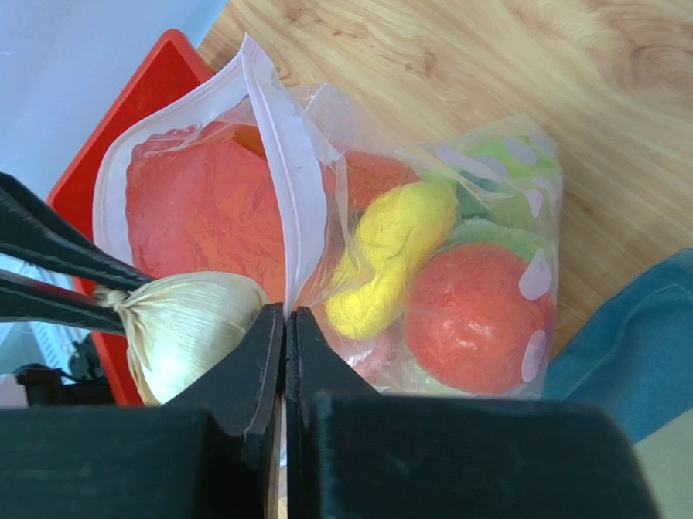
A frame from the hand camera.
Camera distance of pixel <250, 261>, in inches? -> It's roughly 6.9 in from the lens.
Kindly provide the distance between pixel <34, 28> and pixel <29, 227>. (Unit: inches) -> Estimated: 21.9 in.
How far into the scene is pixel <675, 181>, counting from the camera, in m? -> It's 0.371 m away.
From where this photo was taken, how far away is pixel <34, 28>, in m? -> Maybe 0.533 m.
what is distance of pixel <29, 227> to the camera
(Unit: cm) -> 12.7 cm or so.
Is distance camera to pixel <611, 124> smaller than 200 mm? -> No
